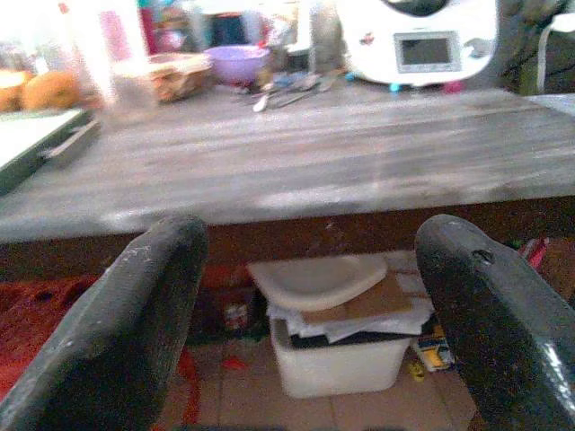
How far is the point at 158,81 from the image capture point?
0.630 meters

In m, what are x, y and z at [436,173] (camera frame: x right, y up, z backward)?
(0.148, 0.040, -0.365)

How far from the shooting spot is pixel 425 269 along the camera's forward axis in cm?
9.6

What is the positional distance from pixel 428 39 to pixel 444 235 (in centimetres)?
68.6

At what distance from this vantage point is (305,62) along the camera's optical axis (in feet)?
2.611

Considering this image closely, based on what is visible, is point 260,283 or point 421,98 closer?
point 421,98

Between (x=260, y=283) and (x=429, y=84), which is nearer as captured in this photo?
(x=429, y=84)

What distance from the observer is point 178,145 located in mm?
465

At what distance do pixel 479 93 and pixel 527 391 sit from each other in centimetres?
69.0

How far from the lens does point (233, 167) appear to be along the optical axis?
396mm

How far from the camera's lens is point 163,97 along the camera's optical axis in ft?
2.111

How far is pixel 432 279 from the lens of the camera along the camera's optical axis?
92mm

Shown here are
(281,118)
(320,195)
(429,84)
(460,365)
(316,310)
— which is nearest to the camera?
(460,365)

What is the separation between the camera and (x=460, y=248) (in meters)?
0.081

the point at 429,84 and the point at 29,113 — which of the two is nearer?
the point at 29,113

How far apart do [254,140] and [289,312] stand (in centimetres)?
45.1

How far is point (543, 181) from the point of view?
347mm

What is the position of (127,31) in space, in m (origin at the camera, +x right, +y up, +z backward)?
(-0.231, 0.261, -0.523)

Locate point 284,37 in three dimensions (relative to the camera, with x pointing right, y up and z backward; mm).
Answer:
(-8, 392, -809)

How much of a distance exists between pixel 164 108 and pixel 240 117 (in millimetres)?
151

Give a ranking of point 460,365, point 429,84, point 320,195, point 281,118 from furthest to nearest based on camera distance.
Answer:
point 429,84, point 281,118, point 320,195, point 460,365

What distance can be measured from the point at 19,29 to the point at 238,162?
65.6 cm

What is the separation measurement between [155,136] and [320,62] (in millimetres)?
490
